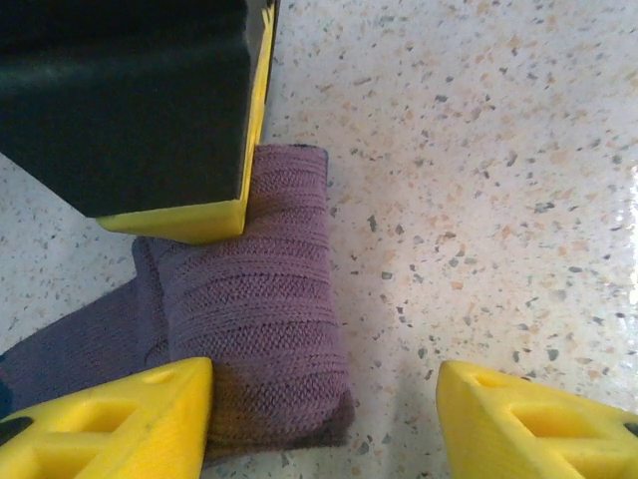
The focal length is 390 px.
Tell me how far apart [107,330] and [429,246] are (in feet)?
0.400

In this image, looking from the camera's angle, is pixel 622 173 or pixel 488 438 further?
pixel 622 173

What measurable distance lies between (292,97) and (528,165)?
0.088 meters

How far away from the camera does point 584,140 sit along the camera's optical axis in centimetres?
11.3

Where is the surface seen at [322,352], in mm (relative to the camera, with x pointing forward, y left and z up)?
(100, -1, -29)

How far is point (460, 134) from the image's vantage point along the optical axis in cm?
12.6

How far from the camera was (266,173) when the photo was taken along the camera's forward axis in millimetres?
110

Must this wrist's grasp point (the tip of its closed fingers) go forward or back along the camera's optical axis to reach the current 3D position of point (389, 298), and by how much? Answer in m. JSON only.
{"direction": "forward", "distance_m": 0.028}

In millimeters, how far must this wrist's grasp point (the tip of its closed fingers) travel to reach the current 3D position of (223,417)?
26

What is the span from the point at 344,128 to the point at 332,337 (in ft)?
0.249

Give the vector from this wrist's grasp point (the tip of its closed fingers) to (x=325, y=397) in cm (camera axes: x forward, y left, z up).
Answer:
(0.4, 0.0, -0.6)

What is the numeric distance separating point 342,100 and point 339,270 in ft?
0.209

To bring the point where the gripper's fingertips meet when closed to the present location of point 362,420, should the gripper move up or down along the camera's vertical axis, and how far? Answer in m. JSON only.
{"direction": "down", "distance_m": 0.020}

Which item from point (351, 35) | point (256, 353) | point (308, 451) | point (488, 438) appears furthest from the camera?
point (351, 35)

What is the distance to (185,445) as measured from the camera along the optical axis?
0.255 feet

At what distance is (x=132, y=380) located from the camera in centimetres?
7.7

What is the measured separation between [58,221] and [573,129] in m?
0.210

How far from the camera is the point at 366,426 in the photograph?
0.376ft

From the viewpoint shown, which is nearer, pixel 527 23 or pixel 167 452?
pixel 167 452

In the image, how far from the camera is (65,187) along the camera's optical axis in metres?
0.079

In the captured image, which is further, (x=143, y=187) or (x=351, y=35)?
(x=351, y=35)

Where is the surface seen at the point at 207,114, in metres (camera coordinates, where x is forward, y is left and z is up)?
(0.066, 0.019, 0.021)

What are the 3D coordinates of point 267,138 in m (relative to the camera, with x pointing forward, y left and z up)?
(0.151, 0.020, 0.039)

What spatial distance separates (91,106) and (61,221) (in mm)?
143

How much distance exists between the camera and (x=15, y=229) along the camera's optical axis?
0.617 ft

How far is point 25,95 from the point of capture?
60mm

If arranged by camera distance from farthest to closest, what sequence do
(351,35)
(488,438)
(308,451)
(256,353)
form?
(351,35) > (308,451) > (256,353) > (488,438)
